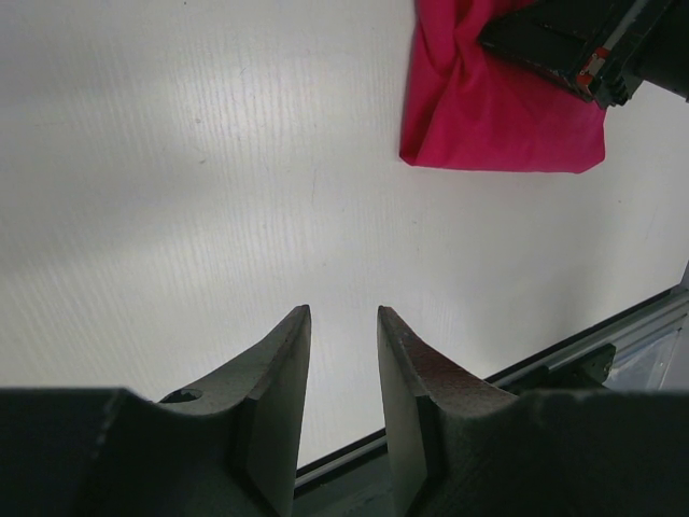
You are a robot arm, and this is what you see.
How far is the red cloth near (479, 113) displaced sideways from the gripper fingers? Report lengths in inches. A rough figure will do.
right by 4
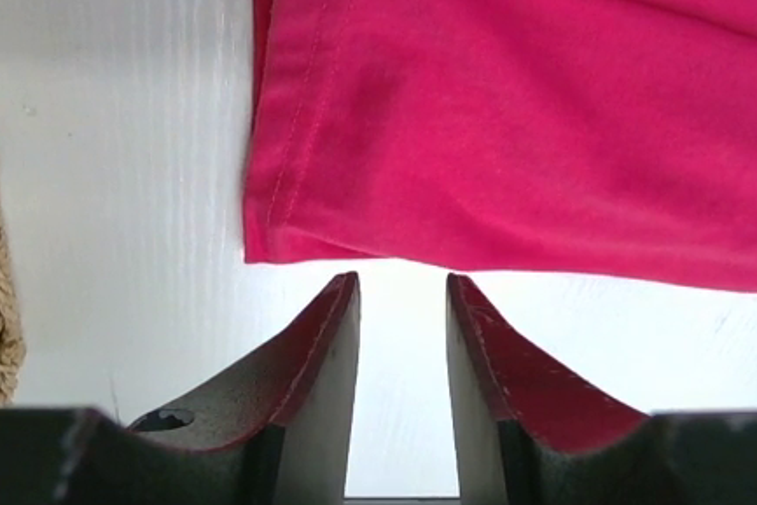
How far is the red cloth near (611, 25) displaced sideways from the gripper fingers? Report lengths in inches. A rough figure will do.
right by 3
